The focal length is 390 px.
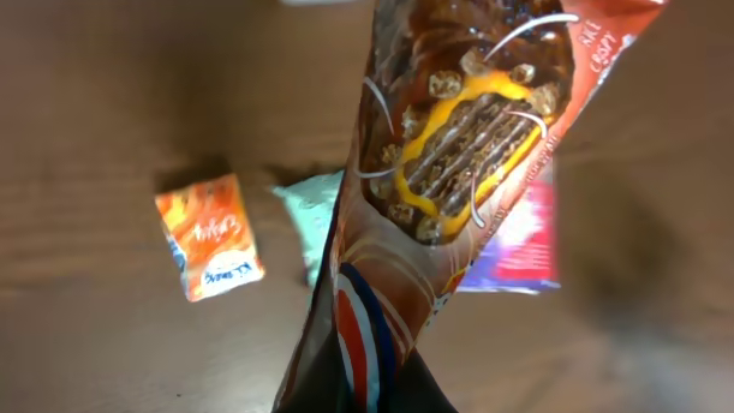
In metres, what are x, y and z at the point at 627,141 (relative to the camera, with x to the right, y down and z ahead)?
(0.282, -0.071, 0.420)

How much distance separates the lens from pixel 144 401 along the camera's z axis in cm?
25.7

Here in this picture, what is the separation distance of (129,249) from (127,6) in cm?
16.8

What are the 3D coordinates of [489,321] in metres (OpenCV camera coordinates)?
(0.110, 0.103, 0.350)

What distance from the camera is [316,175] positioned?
0.304 metres

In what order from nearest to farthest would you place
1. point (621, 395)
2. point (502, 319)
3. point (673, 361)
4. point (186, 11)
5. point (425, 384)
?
point (425, 384)
point (186, 11)
point (502, 319)
point (621, 395)
point (673, 361)

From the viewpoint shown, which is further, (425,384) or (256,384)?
(256,384)

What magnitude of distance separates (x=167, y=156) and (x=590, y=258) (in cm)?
39.5

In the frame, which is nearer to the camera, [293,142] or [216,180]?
[216,180]

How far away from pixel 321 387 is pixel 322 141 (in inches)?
10.17

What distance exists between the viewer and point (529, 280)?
303 millimetres

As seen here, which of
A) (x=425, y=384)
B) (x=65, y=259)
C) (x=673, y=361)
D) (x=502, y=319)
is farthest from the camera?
(x=673, y=361)

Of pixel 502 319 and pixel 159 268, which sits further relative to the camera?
pixel 502 319

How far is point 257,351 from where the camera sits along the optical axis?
11.14 inches

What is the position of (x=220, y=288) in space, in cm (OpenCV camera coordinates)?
(-9.6, 5.4, 25.3)

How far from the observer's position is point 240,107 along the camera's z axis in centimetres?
28.8

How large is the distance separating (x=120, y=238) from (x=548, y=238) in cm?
31.2

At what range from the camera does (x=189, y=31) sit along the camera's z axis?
0.278 m

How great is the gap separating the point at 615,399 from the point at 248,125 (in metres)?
0.440

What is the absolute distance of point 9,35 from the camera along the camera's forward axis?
0.795 feet

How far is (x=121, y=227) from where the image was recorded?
0.258m

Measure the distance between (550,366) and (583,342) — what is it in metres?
0.045

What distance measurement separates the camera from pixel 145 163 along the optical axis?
0.869 ft
